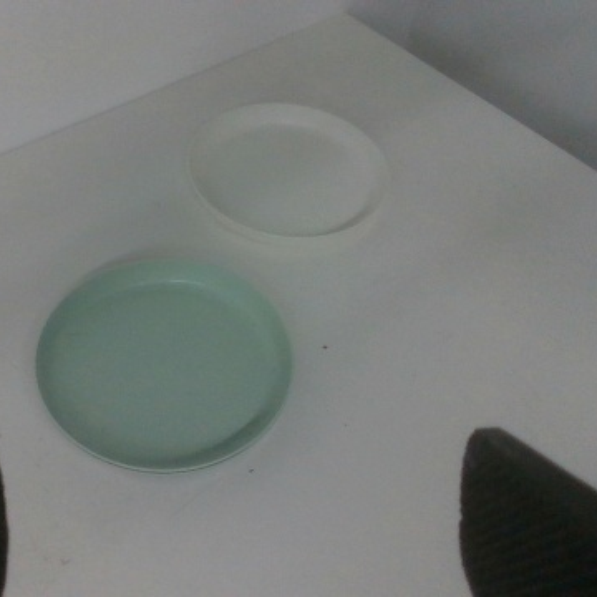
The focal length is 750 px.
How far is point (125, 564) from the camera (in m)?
0.465
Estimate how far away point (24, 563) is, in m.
0.463
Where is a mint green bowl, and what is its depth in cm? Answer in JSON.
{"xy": [165, 354], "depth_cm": 56.2}
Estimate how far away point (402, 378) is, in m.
0.563
